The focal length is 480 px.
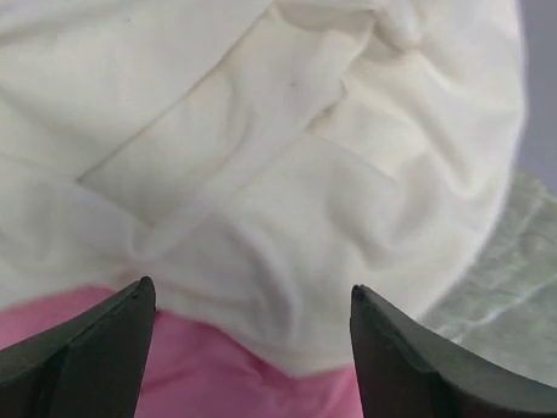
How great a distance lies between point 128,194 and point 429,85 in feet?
0.46

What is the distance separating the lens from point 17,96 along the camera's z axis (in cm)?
15.3

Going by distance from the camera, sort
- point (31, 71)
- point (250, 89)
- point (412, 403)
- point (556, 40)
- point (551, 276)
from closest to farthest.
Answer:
point (412, 403), point (31, 71), point (250, 89), point (556, 40), point (551, 276)

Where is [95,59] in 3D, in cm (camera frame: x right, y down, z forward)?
(-6.3, -5.2, 16.6)

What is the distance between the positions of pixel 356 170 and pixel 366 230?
26 mm

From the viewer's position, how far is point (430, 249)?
20.8 cm

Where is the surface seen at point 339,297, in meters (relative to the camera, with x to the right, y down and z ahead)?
(0.026, 0.039, 0.205)

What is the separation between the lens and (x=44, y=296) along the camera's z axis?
17.4 centimetres

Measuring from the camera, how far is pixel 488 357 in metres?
0.37

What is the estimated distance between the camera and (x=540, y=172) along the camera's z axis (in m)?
0.39

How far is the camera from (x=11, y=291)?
0.17 metres

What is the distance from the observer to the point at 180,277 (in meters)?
0.20

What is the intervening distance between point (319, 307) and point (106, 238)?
9.2 centimetres

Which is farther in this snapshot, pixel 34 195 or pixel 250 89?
pixel 250 89

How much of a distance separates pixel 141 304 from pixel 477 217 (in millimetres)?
153

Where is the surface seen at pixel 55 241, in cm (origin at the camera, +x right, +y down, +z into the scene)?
(-8.0, 1.2, 16.9)

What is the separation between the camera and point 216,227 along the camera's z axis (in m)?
0.20

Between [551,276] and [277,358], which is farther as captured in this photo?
[551,276]

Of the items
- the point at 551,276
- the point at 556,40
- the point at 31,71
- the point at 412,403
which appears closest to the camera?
the point at 412,403

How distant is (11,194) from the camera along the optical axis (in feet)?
0.52

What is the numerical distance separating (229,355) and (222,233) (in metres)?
0.06

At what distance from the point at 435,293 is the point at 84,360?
0.16m

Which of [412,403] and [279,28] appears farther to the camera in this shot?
[279,28]
